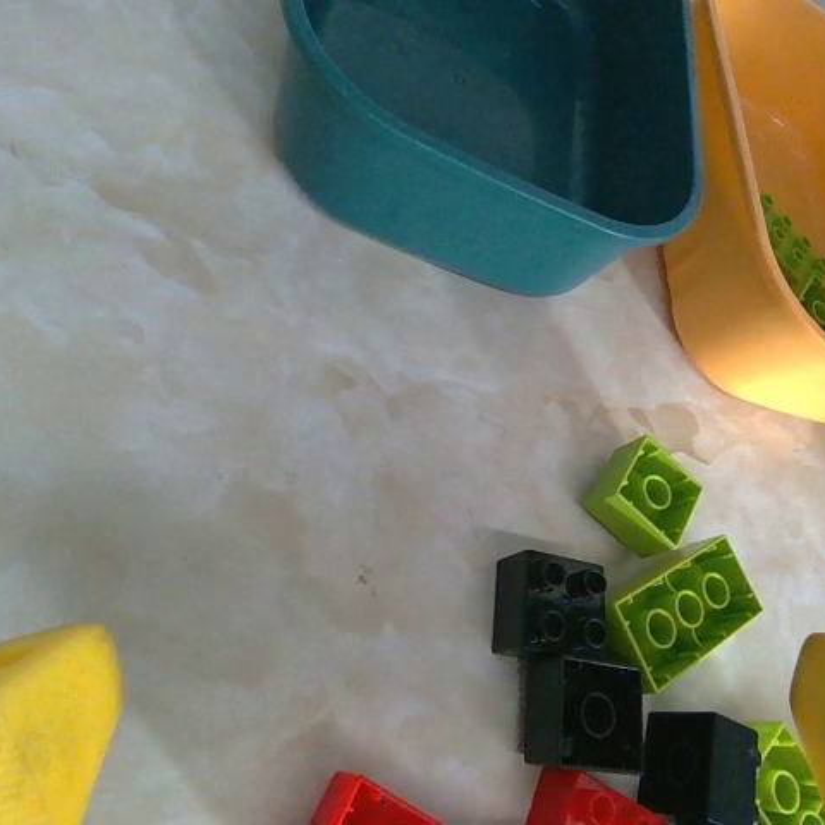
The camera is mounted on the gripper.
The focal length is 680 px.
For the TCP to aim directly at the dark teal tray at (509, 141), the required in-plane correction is 1.0 inches right and 2.0 inches up.
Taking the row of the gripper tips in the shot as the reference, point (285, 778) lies below it.
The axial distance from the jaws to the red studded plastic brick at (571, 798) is 2.3 inches.
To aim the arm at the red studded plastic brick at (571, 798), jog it 1.3 inches right and 4.5 inches down.
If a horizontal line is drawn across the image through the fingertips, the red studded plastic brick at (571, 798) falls below it.
